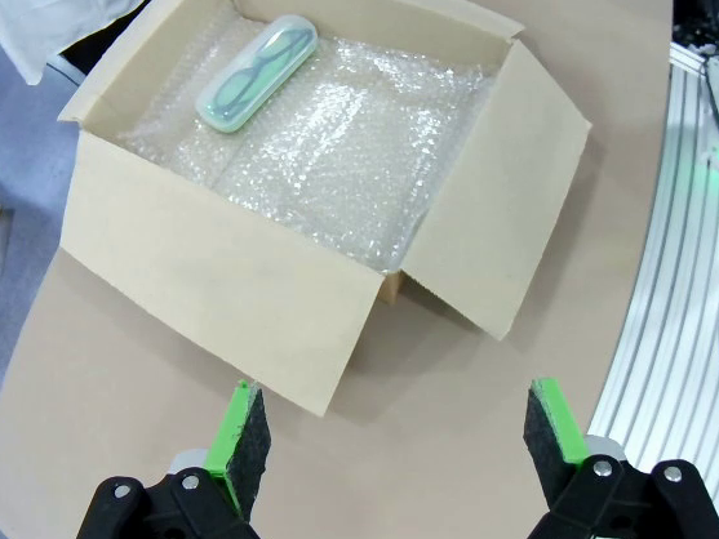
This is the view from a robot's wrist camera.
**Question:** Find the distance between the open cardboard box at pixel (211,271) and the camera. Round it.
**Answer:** I'd say 37 cm.

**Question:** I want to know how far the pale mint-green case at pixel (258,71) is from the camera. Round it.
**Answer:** Maybe 47 cm.

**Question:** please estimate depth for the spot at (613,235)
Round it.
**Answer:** Approximately 42 cm.

